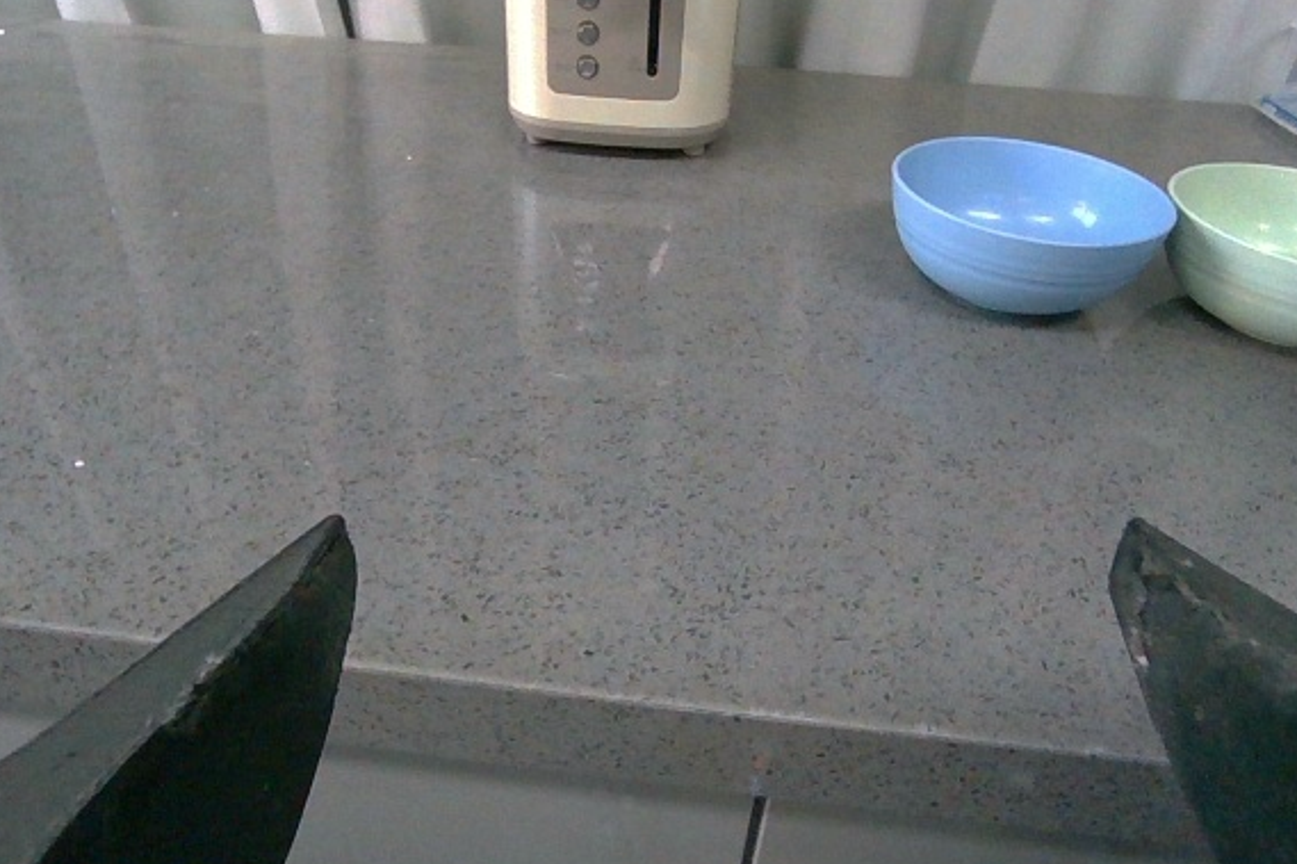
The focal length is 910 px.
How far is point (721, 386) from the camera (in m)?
0.385
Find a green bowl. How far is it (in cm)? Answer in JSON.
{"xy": [1282, 295], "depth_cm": 39.5}
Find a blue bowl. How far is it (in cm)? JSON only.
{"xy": [1047, 219], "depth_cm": 48.9}
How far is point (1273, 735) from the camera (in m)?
0.078
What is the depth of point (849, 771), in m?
0.255
